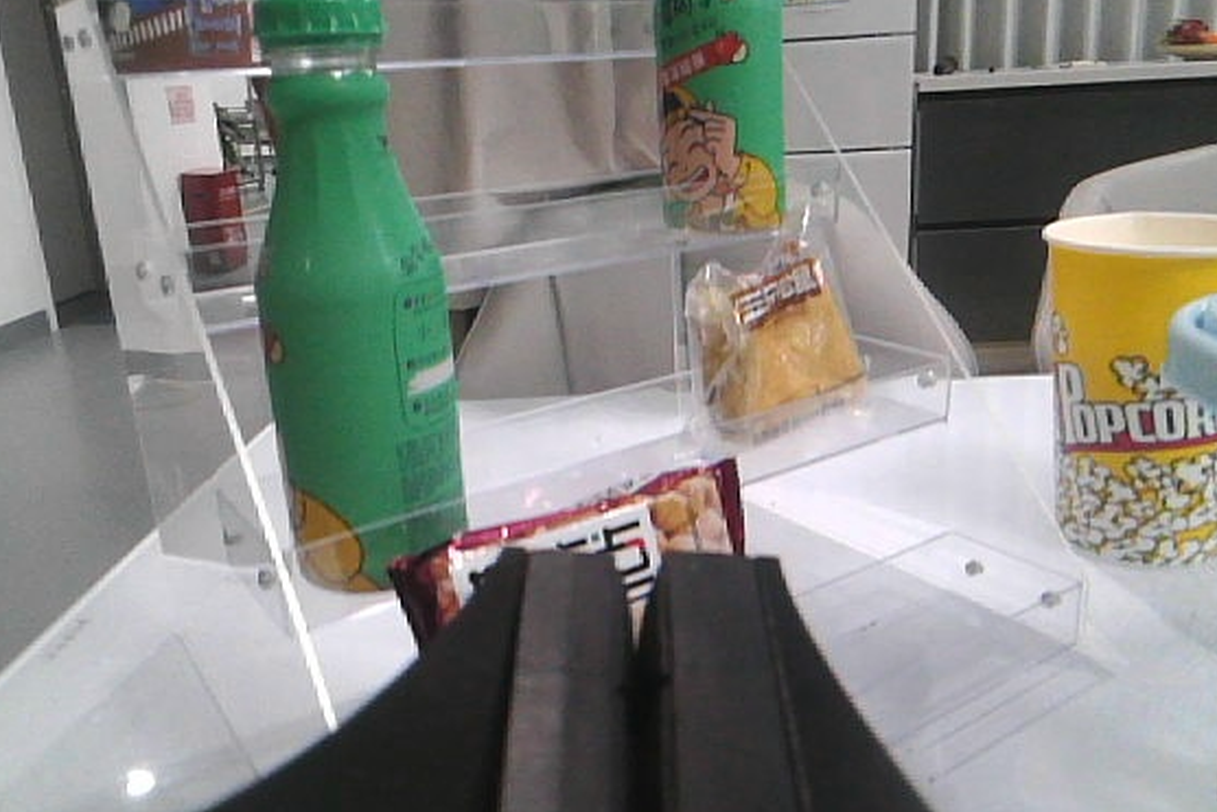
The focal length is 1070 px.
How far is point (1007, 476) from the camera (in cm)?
72.5
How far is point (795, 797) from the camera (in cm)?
7.6
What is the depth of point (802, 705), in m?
0.09
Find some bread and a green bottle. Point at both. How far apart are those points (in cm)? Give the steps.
Bread: pixel (769, 335), depth: about 49.5 cm
Green bottle: pixel (357, 305), depth: about 35.9 cm
Offset across the image: about 15.4 cm
Depth offset = 49.5 - 35.9 = 13.6 cm
Straight-line distance = sqrt(offset across the image^2 + depth offset^2) = sqrt(15.4^2 + 13.6^2) = 20.5 cm
